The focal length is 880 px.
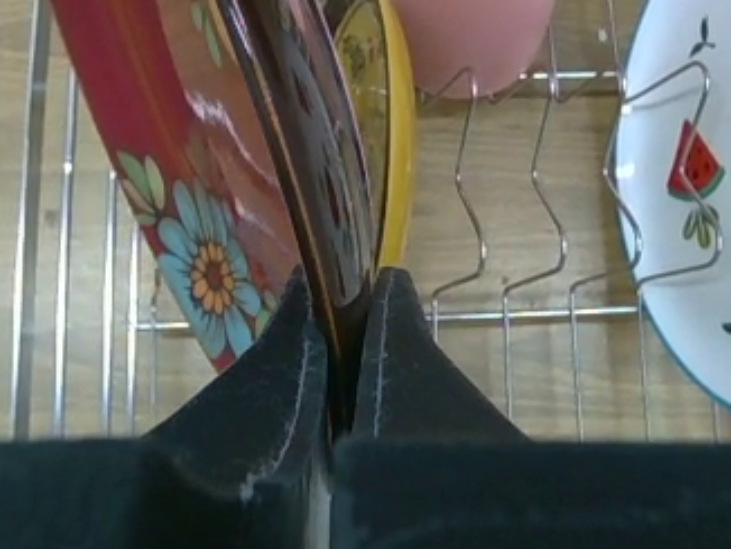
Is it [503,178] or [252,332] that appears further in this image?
[503,178]

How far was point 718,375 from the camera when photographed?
337 millimetres

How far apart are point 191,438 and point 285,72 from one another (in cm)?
4.6

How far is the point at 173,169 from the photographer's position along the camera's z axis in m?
0.204

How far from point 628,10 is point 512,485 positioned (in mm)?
435

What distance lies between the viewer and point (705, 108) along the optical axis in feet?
1.137

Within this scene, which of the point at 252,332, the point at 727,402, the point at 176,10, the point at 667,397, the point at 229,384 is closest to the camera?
the point at 229,384

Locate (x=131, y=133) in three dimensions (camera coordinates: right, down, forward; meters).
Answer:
(-0.056, -0.034, 0.211)

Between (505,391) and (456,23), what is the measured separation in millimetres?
173

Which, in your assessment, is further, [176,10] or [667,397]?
[667,397]

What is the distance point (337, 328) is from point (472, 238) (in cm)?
30.5

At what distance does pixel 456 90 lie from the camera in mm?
376

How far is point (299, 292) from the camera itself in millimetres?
132

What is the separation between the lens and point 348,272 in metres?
0.119

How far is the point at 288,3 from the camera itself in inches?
4.38

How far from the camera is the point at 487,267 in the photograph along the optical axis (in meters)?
0.413

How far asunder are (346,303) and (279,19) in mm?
38

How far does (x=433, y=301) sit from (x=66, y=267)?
17.0 centimetres

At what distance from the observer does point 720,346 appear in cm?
34.0

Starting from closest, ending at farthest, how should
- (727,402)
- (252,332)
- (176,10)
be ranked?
(176,10)
(252,332)
(727,402)

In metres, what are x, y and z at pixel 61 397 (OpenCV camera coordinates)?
(-0.135, 0.054, 0.404)

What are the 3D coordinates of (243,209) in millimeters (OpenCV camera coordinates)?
(-26, -14, 186)

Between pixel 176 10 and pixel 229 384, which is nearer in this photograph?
pixel 229 384
